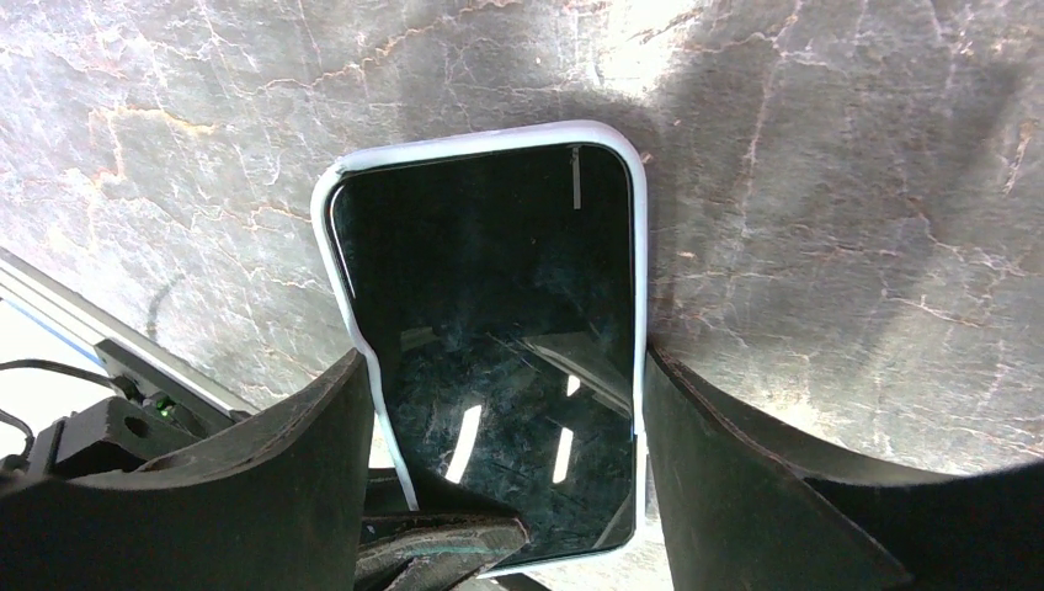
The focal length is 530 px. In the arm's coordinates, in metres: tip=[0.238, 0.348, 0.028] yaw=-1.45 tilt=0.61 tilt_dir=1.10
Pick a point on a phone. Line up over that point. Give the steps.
Phone: pixel (480, 227)
Going straight down, the gripper lands at: (512, 359)
Offset right in the image: about -0.006 m
Offset up in the image: about 0.041 m
Image right, in the arm's axes = (cos(yaw), sin(yaw)) = (cos(-1.45), sin(-1.45)) = (0.121, -0.993)
Image up, in the arm's axes = (-sin(yaw), cos(yaw)) = (0.993, 0.121)
Move = offset right * image right + offset up * image up = -0.006 * (0.121, -0.993) + 0.041 * (0.993, 0.121) = (0.040, 0.011) m
New position = tip + move = (0.238, 0.348) + (0.040, 0.011) = (0.278, 0.359) m
Distance to move = sqrt(0.040^2 + 0.011^2) = 0.041 m
Already lined up (within 0.02 m)? 0.041 >= 0.02, so no
